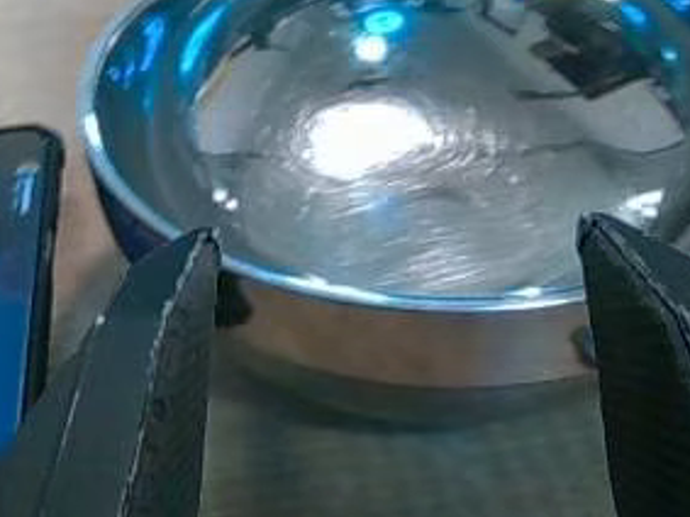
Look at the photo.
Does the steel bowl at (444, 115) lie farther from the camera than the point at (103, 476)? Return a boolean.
True

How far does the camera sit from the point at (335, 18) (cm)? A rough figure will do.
Its depth is about 31 cm.

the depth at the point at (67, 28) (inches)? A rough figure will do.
Around 16 in.

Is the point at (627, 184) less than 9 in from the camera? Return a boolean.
False

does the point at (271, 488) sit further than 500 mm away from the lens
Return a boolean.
False

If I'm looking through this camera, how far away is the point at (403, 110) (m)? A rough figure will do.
Looks like 0.30 m.

